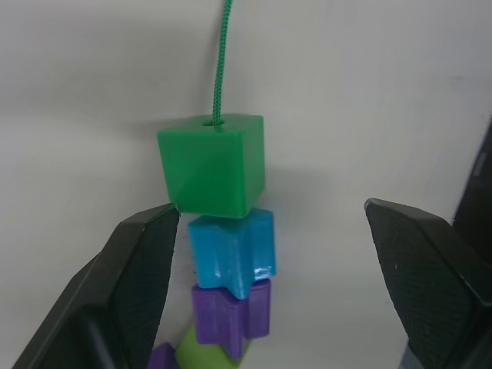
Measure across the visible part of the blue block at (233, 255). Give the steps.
True span ≈ 3.3 cm
Endpoints: (195, 261), (274, 250)
Apparent span = sqrt((274 - 195)^2 + (261 - 250)^2) = 80 px
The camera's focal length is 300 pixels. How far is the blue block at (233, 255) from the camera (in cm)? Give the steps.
Depth = focal length * true span / apparent span = 300 * 3.3 / 80 = 12.4 cm
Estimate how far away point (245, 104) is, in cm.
11.6
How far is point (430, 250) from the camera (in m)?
0.068
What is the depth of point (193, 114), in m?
0.120
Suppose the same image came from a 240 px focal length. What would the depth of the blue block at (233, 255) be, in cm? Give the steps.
Depth = focal length * true span / apparent span = 240 * 3.3 / 80 = 9.9 cm
